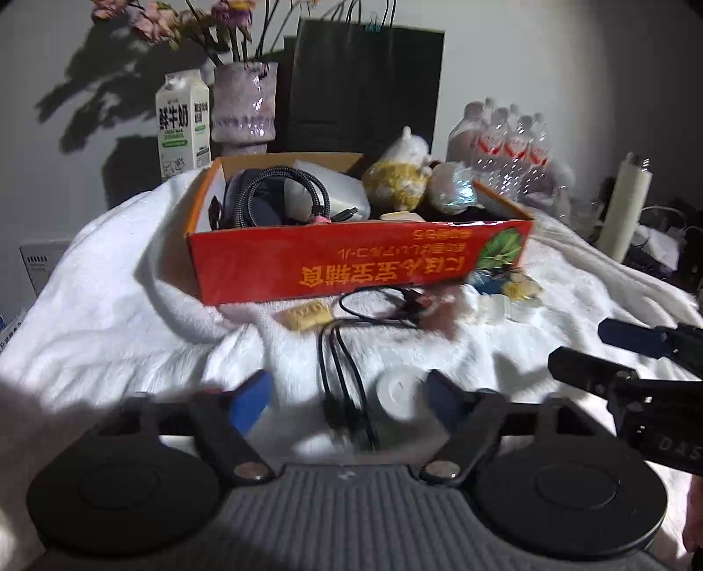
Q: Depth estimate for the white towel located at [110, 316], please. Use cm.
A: 23.7 centimeters
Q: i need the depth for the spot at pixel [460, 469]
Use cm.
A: 5.8 centimeters
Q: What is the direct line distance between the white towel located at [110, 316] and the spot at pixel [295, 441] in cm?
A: 20.6 centimeters
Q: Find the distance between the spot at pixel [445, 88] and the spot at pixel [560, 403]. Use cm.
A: 66.1 centimeters
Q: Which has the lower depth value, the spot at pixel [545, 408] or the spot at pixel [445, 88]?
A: the spot at pixel [545, 408]
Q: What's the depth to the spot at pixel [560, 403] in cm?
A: 8.2 centimeters
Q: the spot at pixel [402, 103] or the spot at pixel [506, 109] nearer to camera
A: the spot at pixel [402, 103]
